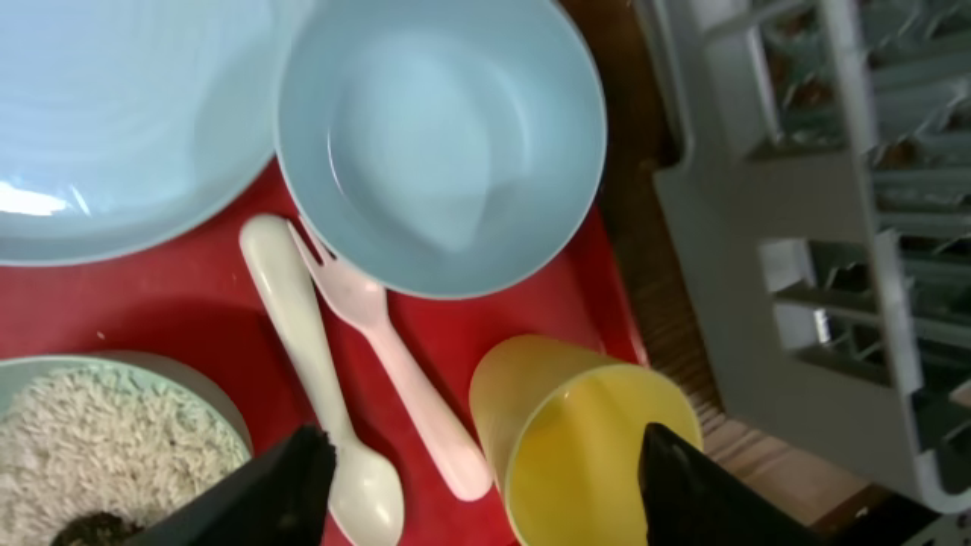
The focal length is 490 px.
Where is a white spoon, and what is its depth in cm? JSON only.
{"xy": [366, 487], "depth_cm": 21.6}
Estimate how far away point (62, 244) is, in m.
0.178
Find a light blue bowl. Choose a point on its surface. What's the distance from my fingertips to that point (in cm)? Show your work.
Where the fingertips would meet: at (481, 448), depth: about 9.5 cm
Light blue bowl: at (443, 120), depth: about 21.1 cm
Ahead = object depth - fingertip depth = 21.1 - 9.5 = 11.6 cm
Right of the fingertips: about -1.7 cm
Down from the fingertips: about -10.0 cm
Total distance = sqrt(ahead^2 + right^2 + down^2) = sqrt(11.6^2 + (-1.7)^2 + (-10.0)^2) = 15.4 cm
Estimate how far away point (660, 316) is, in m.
0.261
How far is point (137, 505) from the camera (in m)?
0.186
